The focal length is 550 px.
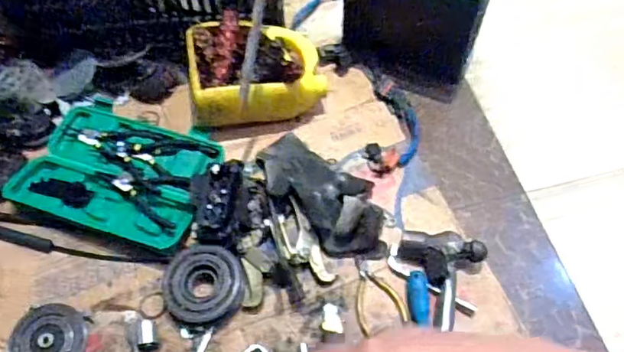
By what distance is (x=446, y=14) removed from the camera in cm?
92.6

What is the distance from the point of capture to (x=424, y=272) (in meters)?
0.790

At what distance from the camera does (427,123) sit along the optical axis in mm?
954

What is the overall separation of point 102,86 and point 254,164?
1.108 ft

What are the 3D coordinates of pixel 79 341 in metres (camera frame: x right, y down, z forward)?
(-0.327, 0.232, 0.772)

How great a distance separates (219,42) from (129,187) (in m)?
0.279

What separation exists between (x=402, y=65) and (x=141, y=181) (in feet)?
1.612

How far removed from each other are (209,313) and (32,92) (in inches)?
20.81

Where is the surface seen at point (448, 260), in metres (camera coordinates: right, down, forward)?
(0.192, 0.119, 0.773)

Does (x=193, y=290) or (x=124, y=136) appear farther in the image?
(x=124, y=136)

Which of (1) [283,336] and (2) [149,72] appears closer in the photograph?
(1) [283,336]

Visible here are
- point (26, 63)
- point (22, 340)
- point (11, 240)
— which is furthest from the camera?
point (26, 63)

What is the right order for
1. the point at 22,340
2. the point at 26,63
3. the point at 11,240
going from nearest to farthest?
the point at 22,340
the point at 11,240
the point at 26,63

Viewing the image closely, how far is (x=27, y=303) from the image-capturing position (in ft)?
2.629

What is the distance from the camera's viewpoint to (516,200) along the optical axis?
86.9 centimetres

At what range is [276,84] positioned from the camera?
890 millimetres

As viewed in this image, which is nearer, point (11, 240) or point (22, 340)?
point (22, 340)

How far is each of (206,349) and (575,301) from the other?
0.533m

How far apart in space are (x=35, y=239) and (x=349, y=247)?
49.1cm

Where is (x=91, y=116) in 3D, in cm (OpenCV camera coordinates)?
(-38.5, -10.4, 96.0)

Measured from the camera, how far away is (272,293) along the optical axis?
2.645 feet

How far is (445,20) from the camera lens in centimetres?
92.9

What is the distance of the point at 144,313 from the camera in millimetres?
789
